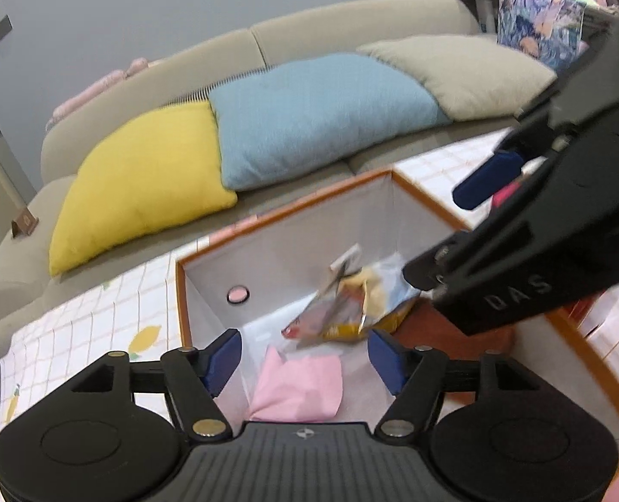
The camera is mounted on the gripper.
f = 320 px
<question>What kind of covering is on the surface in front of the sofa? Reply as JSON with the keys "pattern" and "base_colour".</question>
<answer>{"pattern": "grid lines with lemon-like prints", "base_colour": "white"}</answer>
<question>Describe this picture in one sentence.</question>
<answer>A black gripper is held over an open box with a crinkly wrapper and a pink cloth-like item inside, in front of a sofa with cushions.</answer>
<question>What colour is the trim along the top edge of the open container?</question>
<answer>Orange-brown</answer>
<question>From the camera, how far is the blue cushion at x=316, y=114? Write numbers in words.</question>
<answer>Nineteen inches.</answer>
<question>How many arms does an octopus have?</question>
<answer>Eight arms</answer>
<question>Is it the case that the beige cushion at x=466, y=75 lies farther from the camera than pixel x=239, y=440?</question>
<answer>Yes.</answer>
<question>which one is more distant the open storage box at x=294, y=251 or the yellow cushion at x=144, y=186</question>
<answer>The yellow cushion.</answer>
